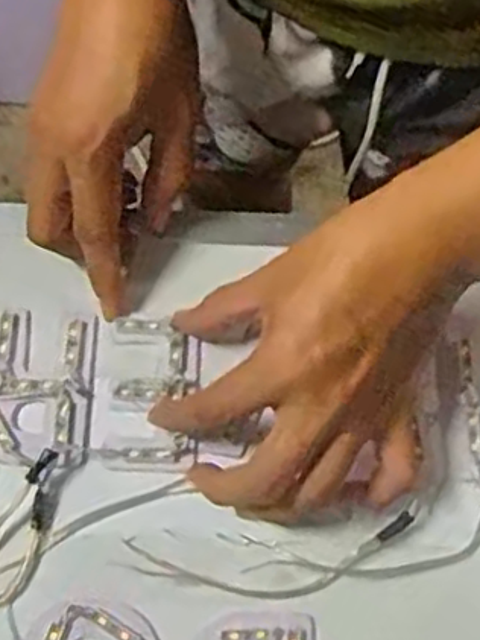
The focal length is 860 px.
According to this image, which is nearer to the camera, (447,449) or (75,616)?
(75,616)

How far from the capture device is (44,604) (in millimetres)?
399

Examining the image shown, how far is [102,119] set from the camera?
399 millimetres

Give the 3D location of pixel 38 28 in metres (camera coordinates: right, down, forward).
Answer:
(-0.305, -0.439, 1.332)

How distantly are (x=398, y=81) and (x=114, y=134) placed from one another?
0.565 feet

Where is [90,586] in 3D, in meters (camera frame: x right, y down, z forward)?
(-0.071, 0.127, 0.402)

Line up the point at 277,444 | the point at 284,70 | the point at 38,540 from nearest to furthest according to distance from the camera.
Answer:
the point at 277,444 → the point at 38,540 → the point at 284,70

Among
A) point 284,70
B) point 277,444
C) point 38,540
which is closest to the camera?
point 277,444

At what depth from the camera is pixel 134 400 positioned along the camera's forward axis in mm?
429

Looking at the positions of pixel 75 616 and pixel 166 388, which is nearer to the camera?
pixel 75 616

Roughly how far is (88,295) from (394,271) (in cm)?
17.0

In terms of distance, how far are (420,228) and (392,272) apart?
0.022m

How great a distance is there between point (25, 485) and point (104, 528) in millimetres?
44

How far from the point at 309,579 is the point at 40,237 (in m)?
0.212

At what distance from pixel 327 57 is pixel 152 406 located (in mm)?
217

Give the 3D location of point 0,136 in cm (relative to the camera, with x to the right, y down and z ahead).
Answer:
(-36.8, -28.1, 133.8)

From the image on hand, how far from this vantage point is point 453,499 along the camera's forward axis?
0.423 meters

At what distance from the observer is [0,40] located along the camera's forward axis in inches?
51.48

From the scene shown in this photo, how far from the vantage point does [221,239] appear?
468mm

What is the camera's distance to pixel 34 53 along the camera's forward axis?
134.4cm

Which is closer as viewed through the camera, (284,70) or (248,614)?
(248,614)

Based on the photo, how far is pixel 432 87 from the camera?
482 millimetres

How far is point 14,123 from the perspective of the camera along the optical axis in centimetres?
135.0
